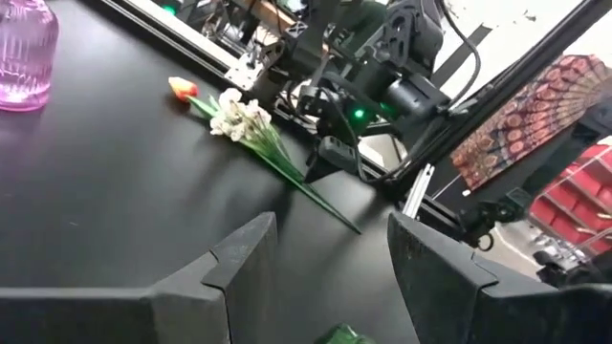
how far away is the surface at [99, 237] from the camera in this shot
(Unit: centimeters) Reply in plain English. In camera coordinates, the surface at [99, 237] has a depth of 26.5 cm.
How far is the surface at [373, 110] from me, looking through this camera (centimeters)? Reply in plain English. The range from the camera to the surface at [373, 110] is 42.4 cm.
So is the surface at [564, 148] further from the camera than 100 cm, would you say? nope
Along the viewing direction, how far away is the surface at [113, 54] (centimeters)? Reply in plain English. The camera sees the surface at [113, 54] at a depth of 46.3 cm.
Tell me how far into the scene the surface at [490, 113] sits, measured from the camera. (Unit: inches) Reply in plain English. The distance between the lens and the surface at [490, 113] is 23.4 in.
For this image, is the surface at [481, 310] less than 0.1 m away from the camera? yep
